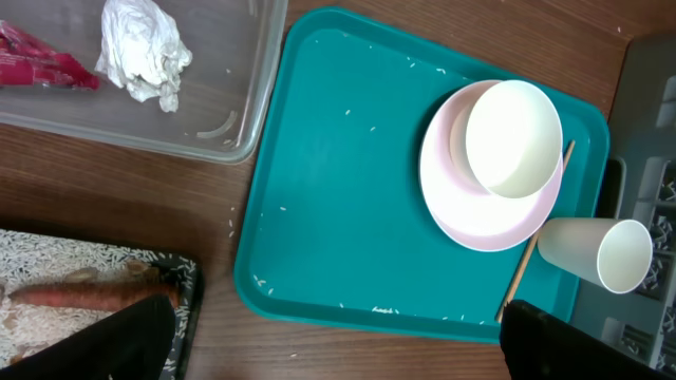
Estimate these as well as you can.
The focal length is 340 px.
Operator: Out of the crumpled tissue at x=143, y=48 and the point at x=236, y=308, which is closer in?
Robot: crumpled tissue at x=143, y=48
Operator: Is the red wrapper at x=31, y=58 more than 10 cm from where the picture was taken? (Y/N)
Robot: Y
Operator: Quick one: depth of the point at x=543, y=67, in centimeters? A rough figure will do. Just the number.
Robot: 41
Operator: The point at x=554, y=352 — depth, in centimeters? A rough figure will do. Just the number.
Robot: 7
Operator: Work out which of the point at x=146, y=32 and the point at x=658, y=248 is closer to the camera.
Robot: point at x=146, y=32
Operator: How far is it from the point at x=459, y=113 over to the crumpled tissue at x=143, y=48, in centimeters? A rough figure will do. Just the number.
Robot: 29
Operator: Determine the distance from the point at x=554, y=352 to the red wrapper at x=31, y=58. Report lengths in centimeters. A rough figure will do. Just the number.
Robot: 34
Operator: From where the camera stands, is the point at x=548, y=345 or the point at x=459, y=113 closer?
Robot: point at x=548, y=345
